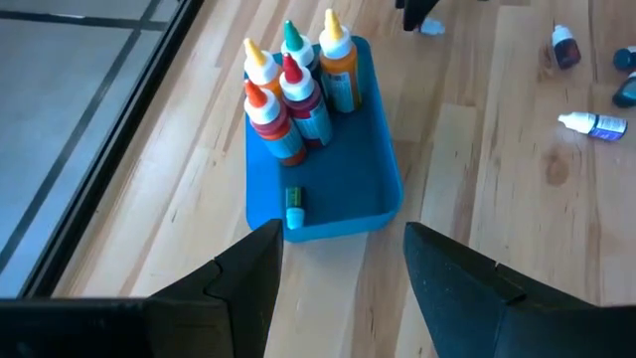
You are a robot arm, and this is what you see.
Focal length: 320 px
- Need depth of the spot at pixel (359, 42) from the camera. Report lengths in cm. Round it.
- about 30 cm
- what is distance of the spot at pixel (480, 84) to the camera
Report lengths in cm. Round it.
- about 34 cm
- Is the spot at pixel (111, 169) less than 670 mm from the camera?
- yes
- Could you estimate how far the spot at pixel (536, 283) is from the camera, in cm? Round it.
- about 7 cm
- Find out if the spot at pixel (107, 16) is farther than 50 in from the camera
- yes
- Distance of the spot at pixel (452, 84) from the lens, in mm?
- about 345 mm
